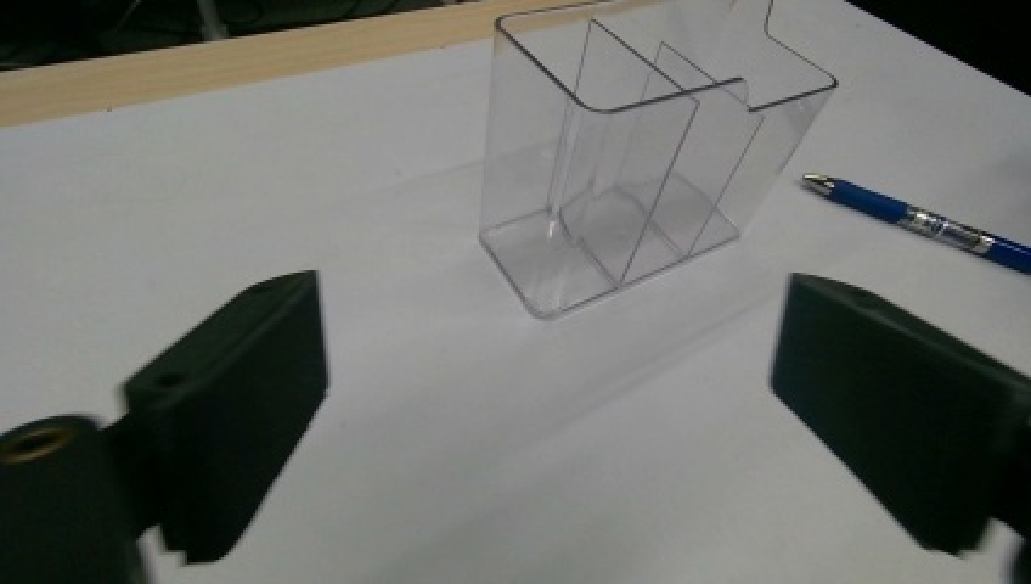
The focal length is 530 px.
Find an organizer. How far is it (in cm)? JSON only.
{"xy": [657, 103], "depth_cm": 15.5}
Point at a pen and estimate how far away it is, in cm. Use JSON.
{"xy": [993, 249], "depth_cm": 27.5}
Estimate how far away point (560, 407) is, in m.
0.202
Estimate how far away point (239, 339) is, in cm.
7.1
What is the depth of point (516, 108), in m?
0.182
